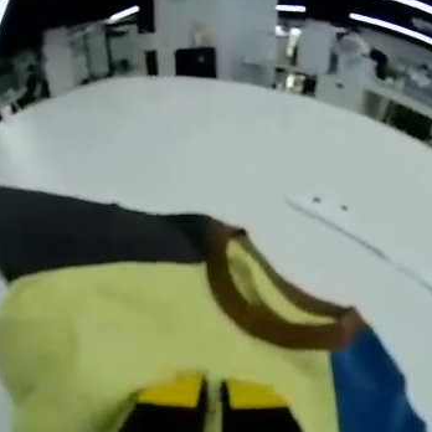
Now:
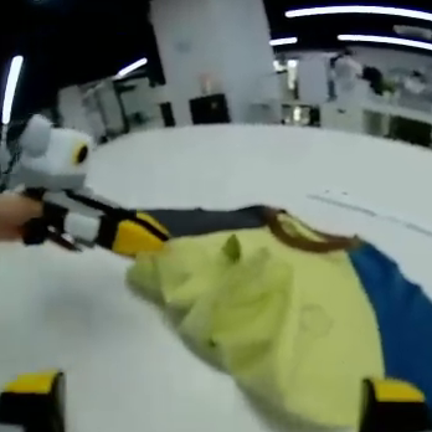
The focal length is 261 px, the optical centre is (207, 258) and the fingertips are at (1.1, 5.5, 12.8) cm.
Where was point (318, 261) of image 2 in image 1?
[283, 367]
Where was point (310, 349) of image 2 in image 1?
out of view
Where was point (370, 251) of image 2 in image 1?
[369, 347]
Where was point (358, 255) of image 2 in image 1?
[348, 357]
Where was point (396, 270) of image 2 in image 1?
[402, 391]
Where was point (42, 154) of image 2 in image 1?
out of view
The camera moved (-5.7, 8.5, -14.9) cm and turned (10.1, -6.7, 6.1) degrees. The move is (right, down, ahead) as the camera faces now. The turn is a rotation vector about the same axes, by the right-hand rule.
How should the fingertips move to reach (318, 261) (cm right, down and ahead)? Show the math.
Same point in image 1: (283, 367)
Lens distortion: large, but it has little effect on this depth
Corrected for the turn = (283, 367) rotated by (-10.1, 6.7, -6.1) degrees = (343, 421)
Disparity in y = 421 − 261 = 160 px
Pixels from centre = 421 − 258 = 163 px
Depth = (focal length × move down − pixels from centre × move ahead) / disparity = (261 × 8.5 − 163 × (-14.9)) / 160 = (2218.5 − (-2428.7)) / 160 = 4647.2 / 160 = 29.0 cm
Right of the camera ≈ 13.1 cm
Down from the camera ≈ 0.4 cm
Offset = (right, down, depth) − fingertips = (13.1, 0.4, 29.0) − (1.1, 5.5, 12.8) = (12.0, -5.1, 16.2) cm
Between the fingers? no
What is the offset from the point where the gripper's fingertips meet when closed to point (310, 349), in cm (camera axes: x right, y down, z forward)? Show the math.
Same point in image 1: out of view, so can't triangulate
Depth ≈ 19.6 cm
Right of the camera ≈ 8.6 cm
Down from the camera ≈ 7.6 cm
Offset = (right, down, depth) − fingertips = (8.6, 7.6, 19.6) − (1.1, 5.5, 12.8) = (7.5, 2.1, 6.8) cm
Between the fingers? no
